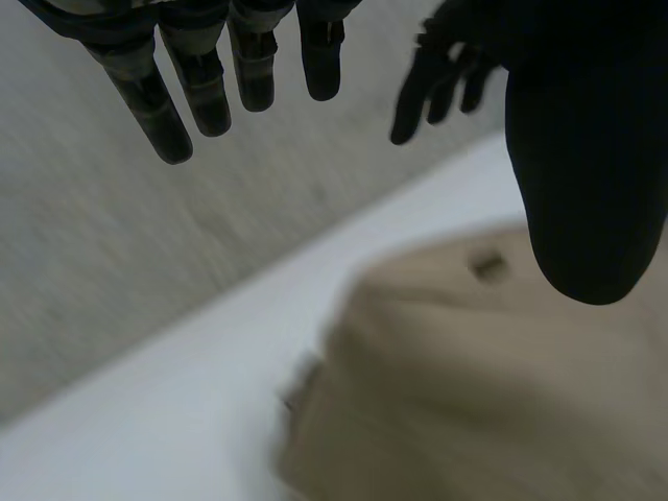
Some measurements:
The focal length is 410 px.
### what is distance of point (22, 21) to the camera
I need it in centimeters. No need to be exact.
I'd say 49cm.

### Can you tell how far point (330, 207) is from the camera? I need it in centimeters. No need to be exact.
The camera is 71cm from point (330, 207).

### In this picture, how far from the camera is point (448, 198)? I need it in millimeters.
It's roughly 667mm from the lens.

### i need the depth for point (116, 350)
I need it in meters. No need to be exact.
Point (116, 350) sits about 0.57m away.

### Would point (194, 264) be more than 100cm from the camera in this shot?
No.

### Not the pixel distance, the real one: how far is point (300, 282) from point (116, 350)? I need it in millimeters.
Best guess: 273mm.

